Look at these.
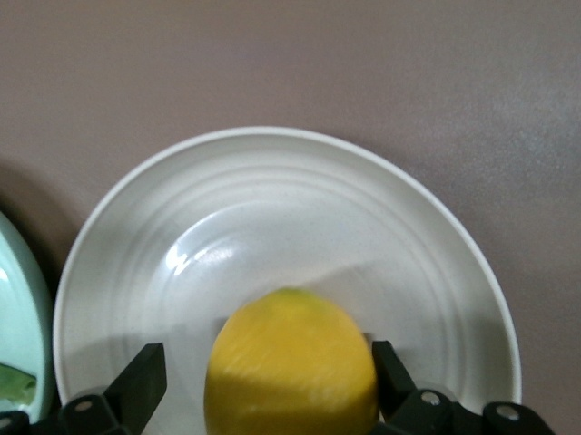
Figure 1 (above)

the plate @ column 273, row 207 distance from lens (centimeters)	16.1
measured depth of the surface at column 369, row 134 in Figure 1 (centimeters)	15.4
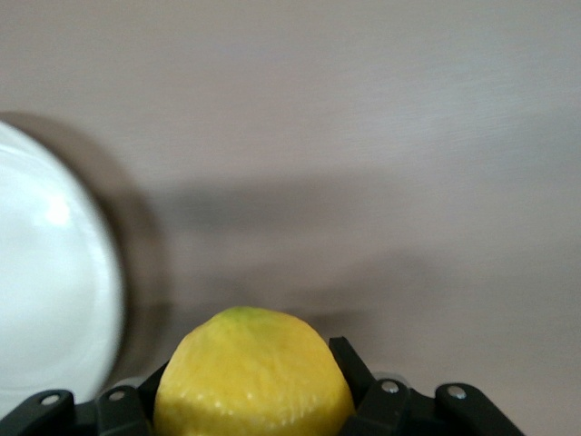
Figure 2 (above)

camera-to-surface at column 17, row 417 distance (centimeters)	9.7
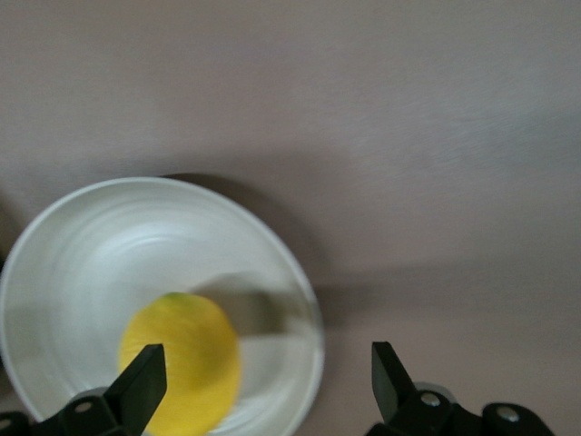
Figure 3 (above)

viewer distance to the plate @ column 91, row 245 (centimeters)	21.6
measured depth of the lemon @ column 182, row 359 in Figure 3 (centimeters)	17.9
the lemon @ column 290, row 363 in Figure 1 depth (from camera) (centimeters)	12.3
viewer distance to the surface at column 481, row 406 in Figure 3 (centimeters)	22.3
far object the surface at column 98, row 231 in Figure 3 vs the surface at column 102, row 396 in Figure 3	surface at column 98, row 231 in Figure 3
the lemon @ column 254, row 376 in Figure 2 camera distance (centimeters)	10.4
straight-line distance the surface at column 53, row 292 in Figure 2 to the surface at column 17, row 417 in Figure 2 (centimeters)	12.8
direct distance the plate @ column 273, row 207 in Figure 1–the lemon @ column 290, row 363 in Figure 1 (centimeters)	6.8
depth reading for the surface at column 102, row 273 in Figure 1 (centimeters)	17.1
